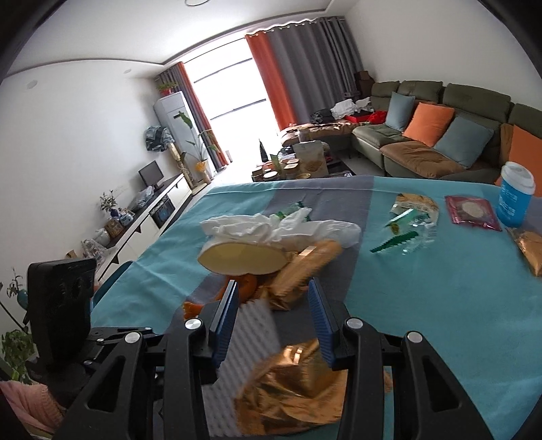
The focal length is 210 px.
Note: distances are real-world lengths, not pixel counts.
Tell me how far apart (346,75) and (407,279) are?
395.1 centimetres

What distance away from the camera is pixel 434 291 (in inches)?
5.83

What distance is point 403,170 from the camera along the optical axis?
3.905ft

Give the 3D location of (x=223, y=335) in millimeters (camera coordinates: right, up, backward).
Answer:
(-21, -42, -79)

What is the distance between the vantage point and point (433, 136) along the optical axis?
114.8 centimetres

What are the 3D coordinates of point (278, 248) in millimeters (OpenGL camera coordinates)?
(6, -13, -205)

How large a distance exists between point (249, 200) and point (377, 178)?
9.24 inches

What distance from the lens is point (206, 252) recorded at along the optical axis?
0.202 m

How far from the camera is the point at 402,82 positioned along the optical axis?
5.115 feet

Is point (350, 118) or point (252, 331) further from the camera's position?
point (350, 118)

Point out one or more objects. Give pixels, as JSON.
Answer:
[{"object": "gold wrapper", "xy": [291, 386]}, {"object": "blue cup", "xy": [515, 195]}]

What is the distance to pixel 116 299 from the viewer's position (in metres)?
0.278

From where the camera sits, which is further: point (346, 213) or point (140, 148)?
point (140, 148)

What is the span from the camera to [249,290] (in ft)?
0.708

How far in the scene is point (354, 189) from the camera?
1.000 ft

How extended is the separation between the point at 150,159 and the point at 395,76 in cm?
369.2

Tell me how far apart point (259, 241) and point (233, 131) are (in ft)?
13.270

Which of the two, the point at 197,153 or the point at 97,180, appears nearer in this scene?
the point at 97,180
